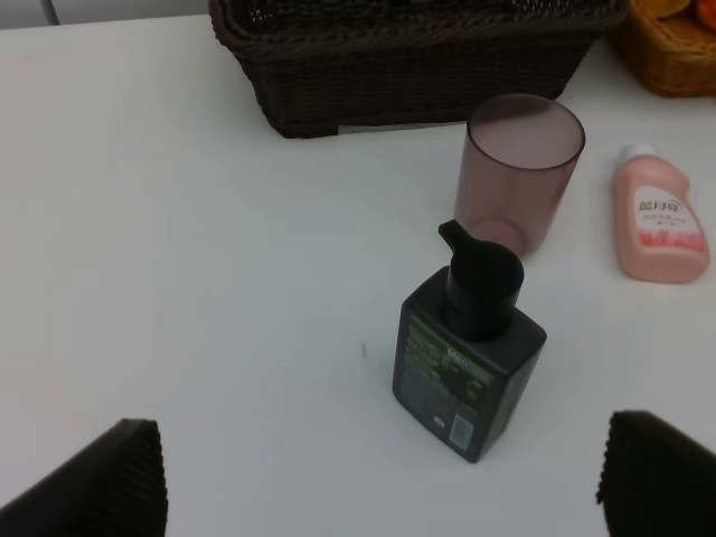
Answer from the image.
How far is the spot at pixel (250, 350) from where the picture was taken?
1: 0.288 m 2: 0.683 m 3: 0.444 m
=> 3
Looking at this photo, what's the depth of the spot at pixel (150, 435)?
1: 0.203 m 2: 0.745 m 3: 0.106 m 4: 0.389 m
=> 3
The spot at pixel (658, 270) — depth?
1: 0.471 m 2: 0.129 m 3: 0.246 m 4: 0.900 m
=> 1
Let me know the depth of the spot at pixel (282, 470).
1: 0.394 m 2: 0.747 m
=> 1
Depth estimate for the spot at pixel (57, 62), please.
1: 1.494 m 2: 0.630 m 3: 0.970 m
=> 2
